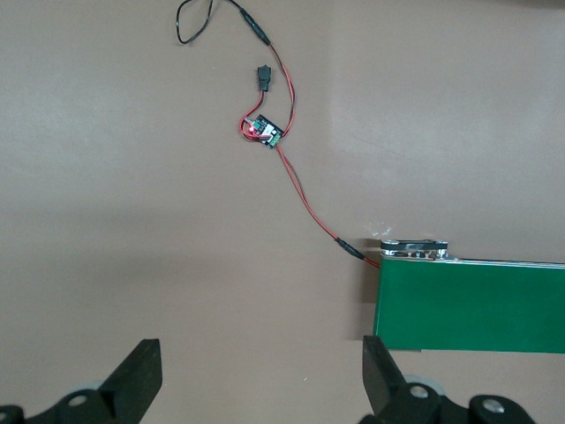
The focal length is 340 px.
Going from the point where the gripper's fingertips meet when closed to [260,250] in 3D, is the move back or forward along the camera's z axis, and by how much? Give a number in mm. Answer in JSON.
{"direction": "forward", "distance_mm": 429}

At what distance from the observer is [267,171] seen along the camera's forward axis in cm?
57.5

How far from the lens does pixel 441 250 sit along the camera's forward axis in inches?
22.48

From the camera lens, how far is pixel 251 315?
608 millimetres

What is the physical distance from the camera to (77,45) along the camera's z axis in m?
0.529

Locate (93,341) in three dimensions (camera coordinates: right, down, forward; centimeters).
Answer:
(-33.8, 22.1, 59.7)

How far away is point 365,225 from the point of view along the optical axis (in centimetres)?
59.7

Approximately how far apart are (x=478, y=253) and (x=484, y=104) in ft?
0.852

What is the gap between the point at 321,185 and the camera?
58.3 cm

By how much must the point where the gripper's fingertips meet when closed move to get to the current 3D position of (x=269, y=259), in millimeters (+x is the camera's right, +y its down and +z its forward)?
(-17, 13, 432)

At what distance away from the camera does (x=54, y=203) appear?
0.560 metres

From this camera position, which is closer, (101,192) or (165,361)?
(101,192)

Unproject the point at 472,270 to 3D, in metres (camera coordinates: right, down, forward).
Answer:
(0.302, 0.088, 0.547)

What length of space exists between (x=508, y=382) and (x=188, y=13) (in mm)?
874

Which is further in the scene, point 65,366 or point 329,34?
point 65,366

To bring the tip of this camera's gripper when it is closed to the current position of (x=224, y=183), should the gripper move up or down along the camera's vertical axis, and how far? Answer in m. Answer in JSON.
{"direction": "up", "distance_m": 0.117}

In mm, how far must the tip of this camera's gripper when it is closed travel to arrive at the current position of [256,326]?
469

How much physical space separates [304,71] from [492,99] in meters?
0.325

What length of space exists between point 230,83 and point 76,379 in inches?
22.92

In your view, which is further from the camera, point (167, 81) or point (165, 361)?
point (165, 361)

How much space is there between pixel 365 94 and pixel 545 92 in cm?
31.2

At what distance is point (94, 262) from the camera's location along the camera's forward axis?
0.578 meters

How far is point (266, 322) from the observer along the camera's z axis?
0.611 meters

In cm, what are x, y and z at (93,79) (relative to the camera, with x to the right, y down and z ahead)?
(-30.5, -21.6, 53.8)

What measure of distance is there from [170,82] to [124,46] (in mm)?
89
